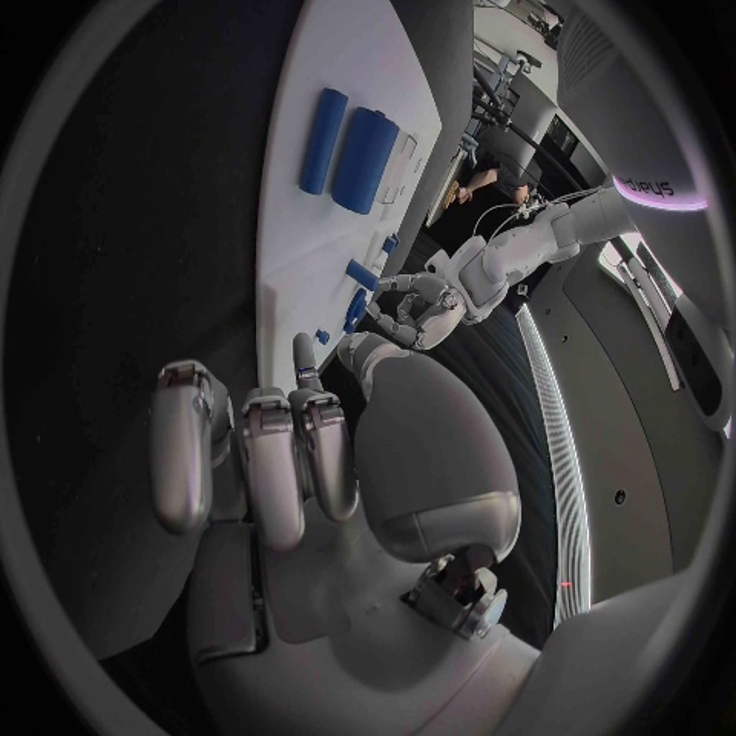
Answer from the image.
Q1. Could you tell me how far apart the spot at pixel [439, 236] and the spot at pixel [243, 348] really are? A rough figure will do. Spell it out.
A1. Two hundred seventy-eight centimetres.

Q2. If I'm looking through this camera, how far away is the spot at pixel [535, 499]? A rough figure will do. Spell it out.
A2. Ninety-one centimetres.

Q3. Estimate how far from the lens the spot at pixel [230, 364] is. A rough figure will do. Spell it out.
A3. Fourteen centimetres.

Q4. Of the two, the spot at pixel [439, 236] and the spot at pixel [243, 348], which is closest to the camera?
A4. The spot at pixel [243, 348].

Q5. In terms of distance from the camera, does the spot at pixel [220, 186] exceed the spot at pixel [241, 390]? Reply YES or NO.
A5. NO.

